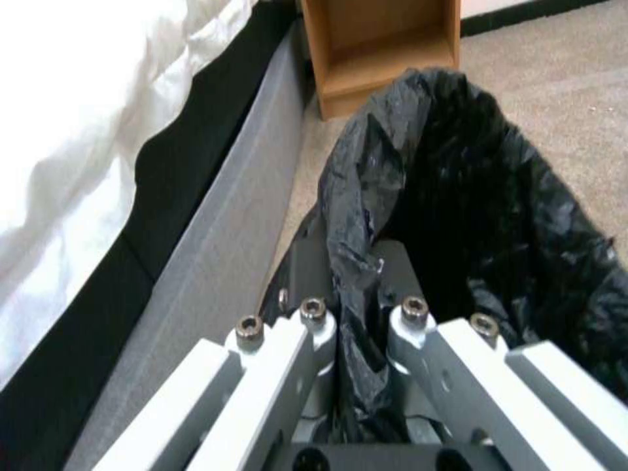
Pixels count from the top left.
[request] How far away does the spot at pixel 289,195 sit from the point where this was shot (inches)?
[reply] Roughly 31.1 inches from the viewpoint.
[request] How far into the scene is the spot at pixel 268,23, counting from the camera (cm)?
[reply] The camera is 83.9 centimetres from the spot at pixel 268,23.
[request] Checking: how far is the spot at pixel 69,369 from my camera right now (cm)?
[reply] 30.1 centimetres.
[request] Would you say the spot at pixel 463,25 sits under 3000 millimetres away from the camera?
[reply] yes
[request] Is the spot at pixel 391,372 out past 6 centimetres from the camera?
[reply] yes
